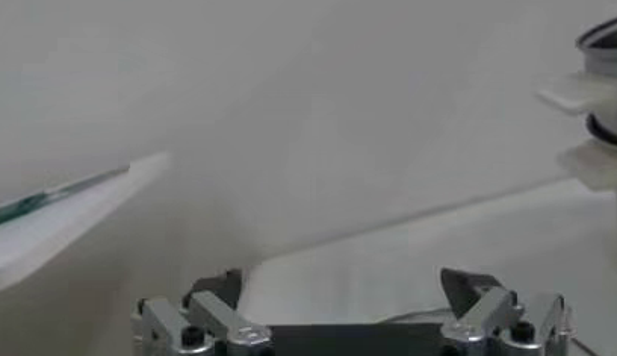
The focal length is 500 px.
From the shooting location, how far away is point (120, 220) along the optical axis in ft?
2.507

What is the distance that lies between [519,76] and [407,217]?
0.256 m

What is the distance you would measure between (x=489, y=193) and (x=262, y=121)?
350 mm

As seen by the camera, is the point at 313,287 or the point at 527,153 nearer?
the point at 313,287

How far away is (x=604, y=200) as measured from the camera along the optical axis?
2.038 ft

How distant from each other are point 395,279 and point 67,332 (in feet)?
1.906

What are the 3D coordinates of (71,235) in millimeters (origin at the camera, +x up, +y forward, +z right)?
(-48, 420, -198)

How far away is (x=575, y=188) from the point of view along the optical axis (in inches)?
26.75

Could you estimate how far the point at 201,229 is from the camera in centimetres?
76.7

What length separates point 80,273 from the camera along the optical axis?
801 millimetres

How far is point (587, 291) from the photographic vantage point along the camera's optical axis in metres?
0.468

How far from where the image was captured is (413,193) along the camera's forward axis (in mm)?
740

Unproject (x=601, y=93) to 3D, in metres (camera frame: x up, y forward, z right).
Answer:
(0.061, 0.350, 0.210)

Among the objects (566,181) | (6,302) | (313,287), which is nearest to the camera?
(313,287)

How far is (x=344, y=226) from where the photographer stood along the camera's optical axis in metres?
0.761

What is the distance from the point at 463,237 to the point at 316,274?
0.658 feet

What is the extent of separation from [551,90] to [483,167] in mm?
339

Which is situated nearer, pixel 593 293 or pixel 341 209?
pixel 593 293

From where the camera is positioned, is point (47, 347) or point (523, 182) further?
point (47, 347)

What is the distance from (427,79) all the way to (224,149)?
303mm

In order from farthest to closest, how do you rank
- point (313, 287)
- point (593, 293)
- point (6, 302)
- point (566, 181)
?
1. point (6, 302)
2. point (566, 181)
3. point (313, 287)
4. point (593, 293)

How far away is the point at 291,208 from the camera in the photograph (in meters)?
0.753

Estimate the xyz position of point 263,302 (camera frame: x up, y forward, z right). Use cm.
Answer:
(-15.9, 65.1, -5.8)
